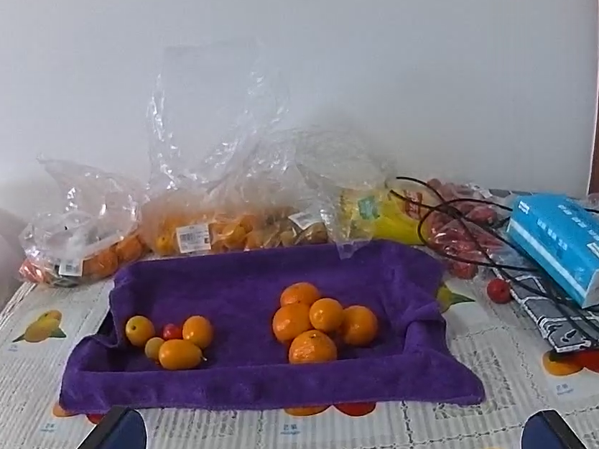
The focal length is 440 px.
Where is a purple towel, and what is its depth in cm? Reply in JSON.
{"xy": [236, 289], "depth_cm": 52.6}
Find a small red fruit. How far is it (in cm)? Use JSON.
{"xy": [499, 289], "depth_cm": 46.8}
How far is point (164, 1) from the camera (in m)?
0.512
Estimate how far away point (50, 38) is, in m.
0.516
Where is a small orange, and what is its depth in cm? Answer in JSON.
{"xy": [312, 348], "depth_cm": 38.1}
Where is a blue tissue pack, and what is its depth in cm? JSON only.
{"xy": [595, 266], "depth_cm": 39.9}
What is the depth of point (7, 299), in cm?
62.6
